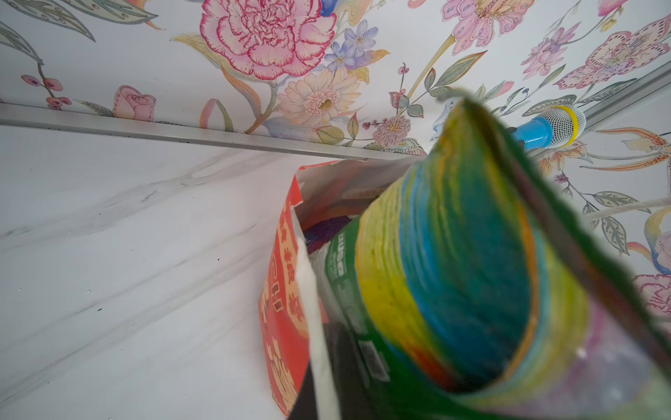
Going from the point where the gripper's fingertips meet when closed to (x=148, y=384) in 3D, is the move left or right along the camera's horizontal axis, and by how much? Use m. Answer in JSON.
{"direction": "left", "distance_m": 0.185}

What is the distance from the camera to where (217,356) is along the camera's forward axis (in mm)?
268

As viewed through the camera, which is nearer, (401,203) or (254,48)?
(401,203)

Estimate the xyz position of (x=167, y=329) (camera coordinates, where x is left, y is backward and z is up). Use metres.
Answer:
(0.181, -0.260, -0.128)

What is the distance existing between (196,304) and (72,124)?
282mm

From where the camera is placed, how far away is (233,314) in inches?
11.42

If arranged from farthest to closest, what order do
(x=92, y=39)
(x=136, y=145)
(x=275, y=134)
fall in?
(x=275, y=134) > (x=136, y=145) > (x=92, y=39)

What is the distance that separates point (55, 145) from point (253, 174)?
23.0 centimetres

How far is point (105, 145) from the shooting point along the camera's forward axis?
0.308 meters

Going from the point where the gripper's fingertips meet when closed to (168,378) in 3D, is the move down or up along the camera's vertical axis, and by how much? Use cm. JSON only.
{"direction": "down", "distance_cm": 11.8}

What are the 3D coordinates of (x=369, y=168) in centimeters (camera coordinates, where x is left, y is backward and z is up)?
(-2.5, -15.9, 2.3)

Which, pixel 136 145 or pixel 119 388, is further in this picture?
pixel 136 145

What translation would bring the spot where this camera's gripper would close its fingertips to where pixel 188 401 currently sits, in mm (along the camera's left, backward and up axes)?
(148, -150, -140)

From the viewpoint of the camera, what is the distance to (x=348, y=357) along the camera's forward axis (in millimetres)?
75

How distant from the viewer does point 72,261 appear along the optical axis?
0.822 ft

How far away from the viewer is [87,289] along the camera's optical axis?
0.809 ft

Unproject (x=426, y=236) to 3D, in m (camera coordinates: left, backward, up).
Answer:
(-0.028, -0.071, -0.009)

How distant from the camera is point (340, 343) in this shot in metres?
0.081

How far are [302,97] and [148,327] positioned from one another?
35.1 centimetres

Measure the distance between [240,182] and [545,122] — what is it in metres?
0.425

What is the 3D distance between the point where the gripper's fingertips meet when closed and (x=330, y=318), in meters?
0.010

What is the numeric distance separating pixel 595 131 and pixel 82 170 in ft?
3.313

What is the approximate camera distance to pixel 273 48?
31.3 cm

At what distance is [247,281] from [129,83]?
28.8 centimetres

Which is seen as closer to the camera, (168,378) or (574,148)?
(168,378)

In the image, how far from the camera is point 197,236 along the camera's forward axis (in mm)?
308

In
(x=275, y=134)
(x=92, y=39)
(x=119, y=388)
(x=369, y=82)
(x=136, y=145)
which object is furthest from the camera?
(x=275, y=134)
